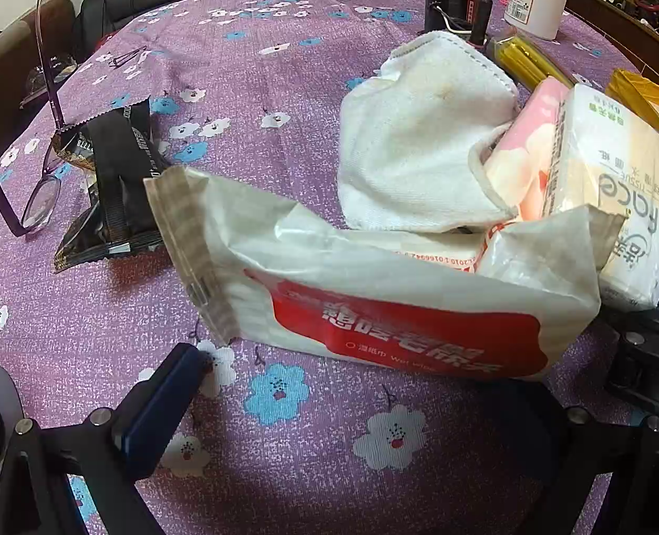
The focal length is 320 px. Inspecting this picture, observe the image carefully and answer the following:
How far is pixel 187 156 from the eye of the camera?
0.172m

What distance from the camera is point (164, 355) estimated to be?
11.4cm

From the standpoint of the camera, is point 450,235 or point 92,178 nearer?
point 450,235

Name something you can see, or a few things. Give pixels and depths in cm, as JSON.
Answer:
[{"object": "floral tablecloth", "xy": [246, 56], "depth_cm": 23.9}]

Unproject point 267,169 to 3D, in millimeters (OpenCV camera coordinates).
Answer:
(-33, -51, 163)

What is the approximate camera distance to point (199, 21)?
32.3 centimetres

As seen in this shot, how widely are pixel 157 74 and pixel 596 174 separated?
0.323 meters

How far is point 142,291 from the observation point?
12.9 cm

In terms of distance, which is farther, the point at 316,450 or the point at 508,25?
the point at 508,25

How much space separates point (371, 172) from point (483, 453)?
109 millimetres

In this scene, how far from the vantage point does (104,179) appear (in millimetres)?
112

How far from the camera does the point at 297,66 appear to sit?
0.724ft

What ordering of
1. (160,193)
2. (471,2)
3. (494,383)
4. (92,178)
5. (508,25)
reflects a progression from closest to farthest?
(160,193) < (494,383) < (92,178) < (471,2) < (508,25)

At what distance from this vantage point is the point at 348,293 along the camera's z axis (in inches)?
2.80

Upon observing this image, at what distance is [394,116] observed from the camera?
10.1 cm

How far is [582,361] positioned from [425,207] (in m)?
0.101

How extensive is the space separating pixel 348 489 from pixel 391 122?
0.126 m

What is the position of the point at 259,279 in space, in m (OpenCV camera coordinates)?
(-0.018, 0.003, 0.082)
